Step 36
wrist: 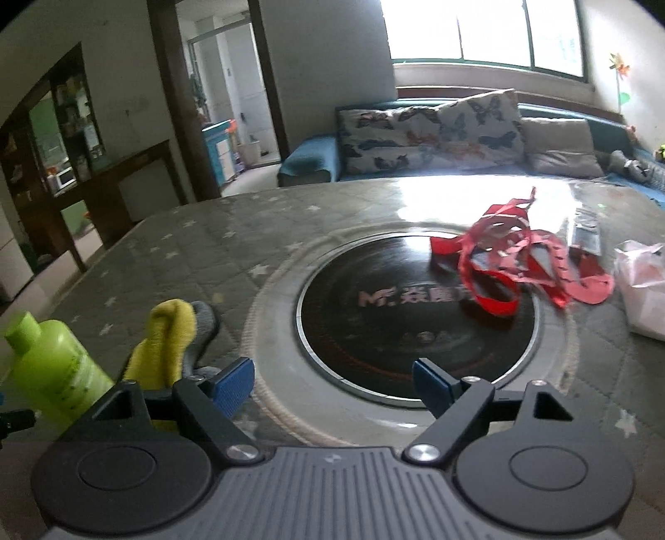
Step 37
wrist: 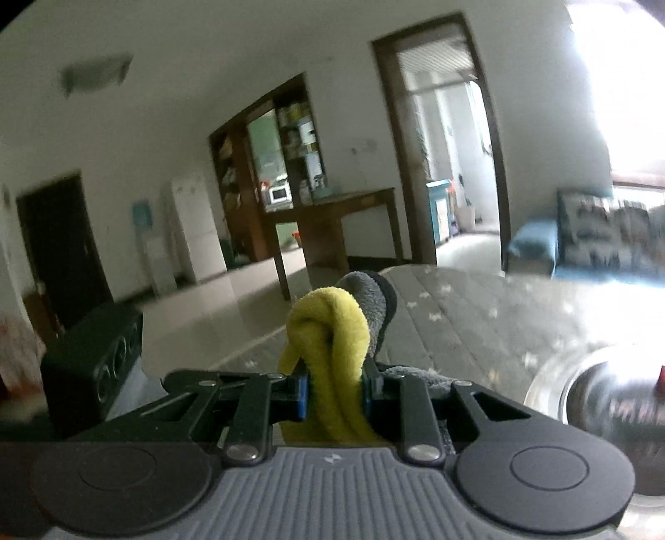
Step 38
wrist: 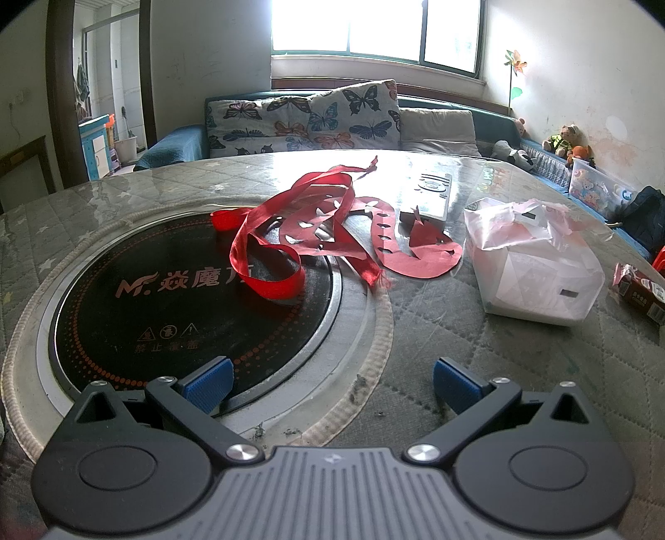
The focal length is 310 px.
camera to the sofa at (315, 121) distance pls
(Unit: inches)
59.9
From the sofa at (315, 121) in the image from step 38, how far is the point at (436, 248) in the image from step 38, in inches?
61.7
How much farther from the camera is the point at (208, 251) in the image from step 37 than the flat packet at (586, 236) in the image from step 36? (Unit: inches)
137.5
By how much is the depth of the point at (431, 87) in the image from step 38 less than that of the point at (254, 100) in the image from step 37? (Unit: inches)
29.9
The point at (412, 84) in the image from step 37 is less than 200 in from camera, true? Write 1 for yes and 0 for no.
1
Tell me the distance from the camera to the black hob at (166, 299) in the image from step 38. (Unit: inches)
7.5
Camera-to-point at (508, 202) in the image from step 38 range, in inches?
14.4
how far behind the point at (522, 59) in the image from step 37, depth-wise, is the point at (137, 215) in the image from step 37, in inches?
82.3
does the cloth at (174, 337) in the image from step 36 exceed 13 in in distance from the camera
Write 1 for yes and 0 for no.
0
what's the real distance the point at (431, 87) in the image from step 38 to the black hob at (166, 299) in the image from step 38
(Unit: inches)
115.3
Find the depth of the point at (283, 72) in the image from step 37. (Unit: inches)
101.4
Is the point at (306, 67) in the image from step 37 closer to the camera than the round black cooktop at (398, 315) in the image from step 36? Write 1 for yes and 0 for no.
0
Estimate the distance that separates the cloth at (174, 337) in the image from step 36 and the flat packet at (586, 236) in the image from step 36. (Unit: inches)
17.5
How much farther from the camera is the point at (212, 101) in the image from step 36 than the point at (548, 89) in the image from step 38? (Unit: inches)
73.8
